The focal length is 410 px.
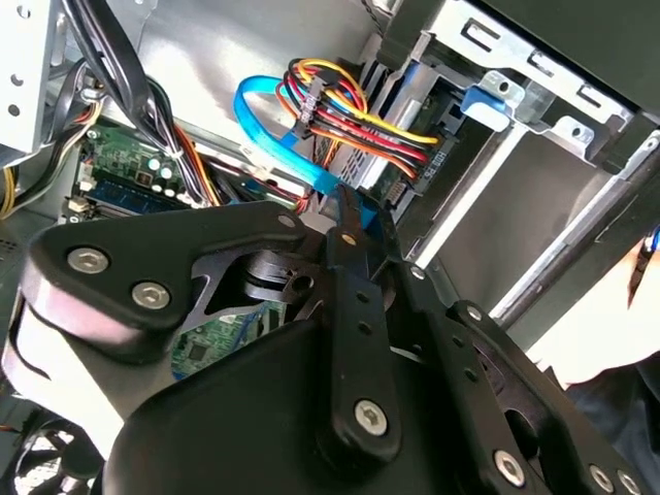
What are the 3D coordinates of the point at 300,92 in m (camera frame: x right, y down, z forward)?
(-0.010, -0.055, 0.148)

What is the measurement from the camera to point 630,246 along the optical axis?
16.2cm

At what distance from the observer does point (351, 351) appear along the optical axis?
77mm

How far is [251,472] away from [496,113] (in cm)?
13.3

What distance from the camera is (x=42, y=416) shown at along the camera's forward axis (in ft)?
1.056

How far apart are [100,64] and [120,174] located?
5.12 inches

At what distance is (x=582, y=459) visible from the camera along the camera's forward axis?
0.082m

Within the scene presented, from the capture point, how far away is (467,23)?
11.8cm

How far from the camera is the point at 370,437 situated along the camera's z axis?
0.062m

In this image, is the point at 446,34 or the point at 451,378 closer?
the point at 451,378

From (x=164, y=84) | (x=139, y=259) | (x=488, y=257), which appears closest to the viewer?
(x=139, y=259)

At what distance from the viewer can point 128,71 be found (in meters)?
0.163

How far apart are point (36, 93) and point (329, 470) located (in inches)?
5.41

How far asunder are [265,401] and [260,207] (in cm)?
5.9

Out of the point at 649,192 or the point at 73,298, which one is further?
the point at 649,192

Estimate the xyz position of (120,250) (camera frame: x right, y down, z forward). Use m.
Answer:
(-0.040, 0.001, 0.077)

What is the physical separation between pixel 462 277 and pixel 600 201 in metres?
0.104

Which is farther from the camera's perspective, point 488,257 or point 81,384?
point 488,257

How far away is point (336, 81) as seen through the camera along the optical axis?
143mm

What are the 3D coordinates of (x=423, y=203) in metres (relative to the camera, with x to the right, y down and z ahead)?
(0.039, -0.017, 0.169)

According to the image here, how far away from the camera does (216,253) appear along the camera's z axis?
0.091 m

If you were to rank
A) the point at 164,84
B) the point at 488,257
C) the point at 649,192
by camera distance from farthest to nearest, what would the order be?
the point at 164,84 → the point at 488,257 → the point at 649,192

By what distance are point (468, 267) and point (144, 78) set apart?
199 mm
